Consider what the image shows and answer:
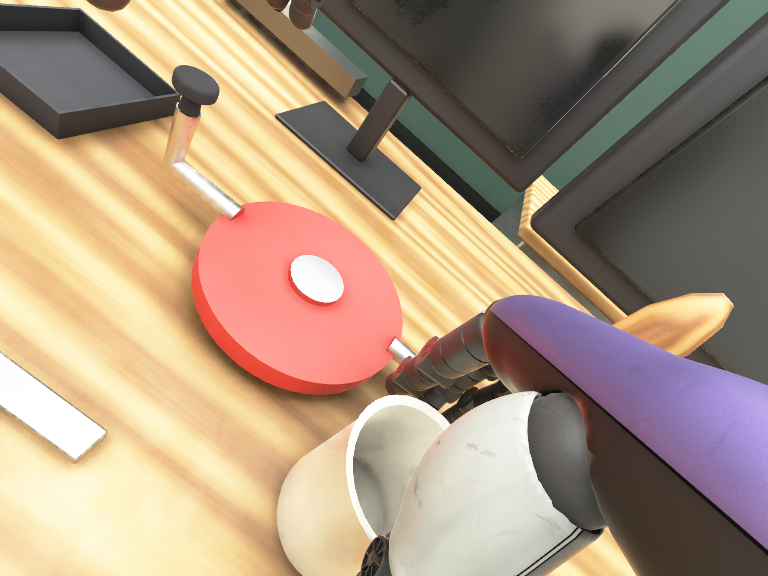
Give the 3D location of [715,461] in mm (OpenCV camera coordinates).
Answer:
(66, 34, 76)

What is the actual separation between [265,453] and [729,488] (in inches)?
11.31

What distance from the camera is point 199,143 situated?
1.497ft

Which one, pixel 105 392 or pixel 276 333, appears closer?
pixel 105 392

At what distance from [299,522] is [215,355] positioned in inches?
5.74

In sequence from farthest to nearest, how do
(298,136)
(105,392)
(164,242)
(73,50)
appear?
(298,136) → (73,50) → (164,242) → (105,392)

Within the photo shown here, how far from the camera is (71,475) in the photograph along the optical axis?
0.744 ft

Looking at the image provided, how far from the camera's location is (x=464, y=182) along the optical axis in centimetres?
175.7

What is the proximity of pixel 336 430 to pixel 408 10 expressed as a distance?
0.516 metres

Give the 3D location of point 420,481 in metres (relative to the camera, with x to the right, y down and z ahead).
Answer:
(0.013, 0.067, 0.133)

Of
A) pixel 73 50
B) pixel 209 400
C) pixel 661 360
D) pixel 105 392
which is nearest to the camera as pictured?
pixel 661 360

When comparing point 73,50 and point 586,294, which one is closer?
point 73,50

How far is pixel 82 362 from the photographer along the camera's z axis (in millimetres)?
262

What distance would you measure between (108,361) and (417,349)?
305 mm

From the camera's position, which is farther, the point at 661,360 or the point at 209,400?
the point at 209,400

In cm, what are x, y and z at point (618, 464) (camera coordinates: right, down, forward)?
(5.6, 4.2, 9.3)

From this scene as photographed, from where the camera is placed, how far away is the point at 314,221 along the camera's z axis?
1.403 ft

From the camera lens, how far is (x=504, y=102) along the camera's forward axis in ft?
1.692

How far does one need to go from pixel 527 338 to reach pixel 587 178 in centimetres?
39.4

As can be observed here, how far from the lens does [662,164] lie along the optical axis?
0.425m

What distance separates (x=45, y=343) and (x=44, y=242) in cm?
8.7

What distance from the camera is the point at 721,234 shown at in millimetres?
439

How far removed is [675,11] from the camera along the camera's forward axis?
1.384 feet
